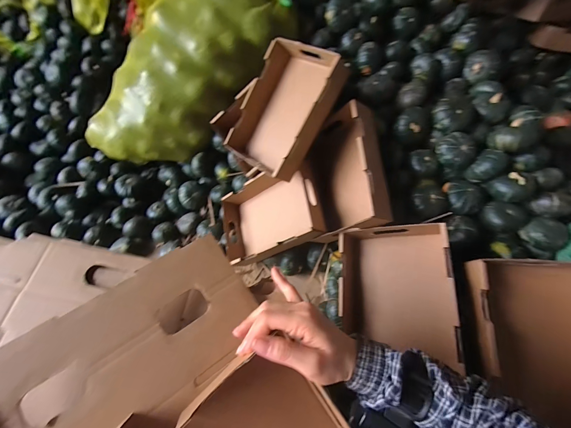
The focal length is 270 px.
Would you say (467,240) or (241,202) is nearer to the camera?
(467,240)

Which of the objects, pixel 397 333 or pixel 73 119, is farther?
pixel 73 119

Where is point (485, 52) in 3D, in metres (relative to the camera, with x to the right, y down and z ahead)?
(0.547, -0.442, 0.733)

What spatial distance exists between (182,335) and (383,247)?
1.537 feet

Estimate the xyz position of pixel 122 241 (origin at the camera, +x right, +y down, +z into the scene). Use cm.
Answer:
(-51.6, 8.6, 84.6)

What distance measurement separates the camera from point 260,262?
83.2 cm

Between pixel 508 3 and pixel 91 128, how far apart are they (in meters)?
1.461

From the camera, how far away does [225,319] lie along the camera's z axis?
33.1 cm

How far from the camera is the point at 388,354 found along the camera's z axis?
0.896 feet

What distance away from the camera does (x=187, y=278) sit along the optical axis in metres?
0.333

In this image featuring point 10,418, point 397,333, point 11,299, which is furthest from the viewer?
point 397,333

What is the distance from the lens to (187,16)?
694 millimetres

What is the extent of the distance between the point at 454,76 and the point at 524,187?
39.8cm

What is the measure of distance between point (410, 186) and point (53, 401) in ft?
2.338

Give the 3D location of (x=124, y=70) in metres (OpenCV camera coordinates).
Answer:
(-0.466, -0.418, 0.777)

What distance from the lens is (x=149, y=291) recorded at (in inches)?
12.55

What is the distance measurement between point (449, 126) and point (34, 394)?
0.849 meters

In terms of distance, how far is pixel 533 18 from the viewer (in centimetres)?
89.7

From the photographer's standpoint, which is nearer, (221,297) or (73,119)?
(221,297)

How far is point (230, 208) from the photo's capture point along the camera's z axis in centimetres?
84.7

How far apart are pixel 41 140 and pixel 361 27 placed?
1.159 metres

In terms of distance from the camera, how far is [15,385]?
266 mm

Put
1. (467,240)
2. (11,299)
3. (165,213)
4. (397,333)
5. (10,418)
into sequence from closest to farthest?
(10,418) < (11,299) < (397,333) < (467,240) < (165,213)
